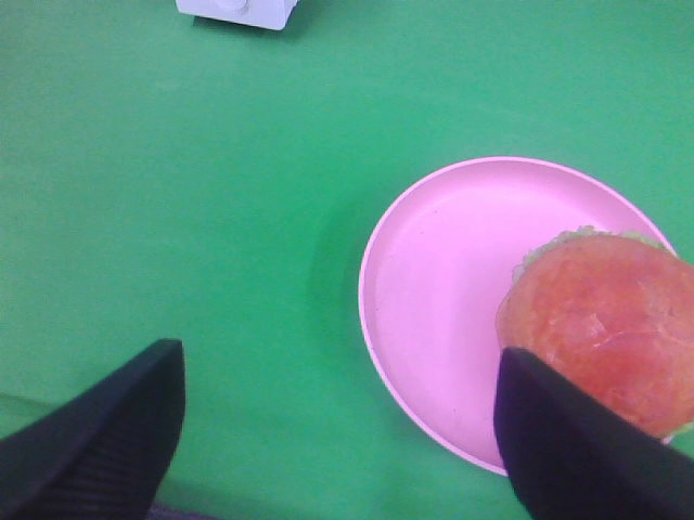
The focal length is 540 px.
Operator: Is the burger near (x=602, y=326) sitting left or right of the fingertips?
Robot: right
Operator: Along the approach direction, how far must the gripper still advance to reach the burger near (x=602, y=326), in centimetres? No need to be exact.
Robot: 12
